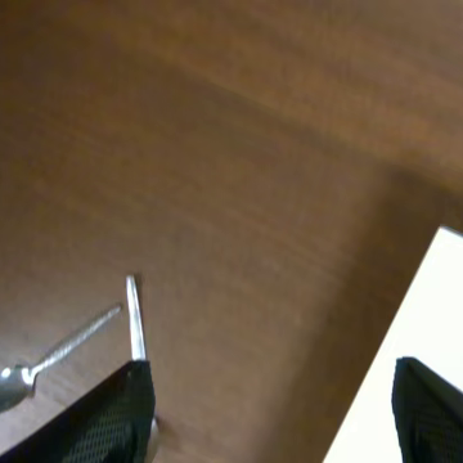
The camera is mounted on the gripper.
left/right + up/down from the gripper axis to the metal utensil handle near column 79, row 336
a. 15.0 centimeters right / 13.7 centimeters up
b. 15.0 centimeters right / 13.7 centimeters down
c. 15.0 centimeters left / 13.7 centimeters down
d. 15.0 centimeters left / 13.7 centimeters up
c
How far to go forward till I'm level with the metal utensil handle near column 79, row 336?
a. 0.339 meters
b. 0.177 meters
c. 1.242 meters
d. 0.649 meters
b
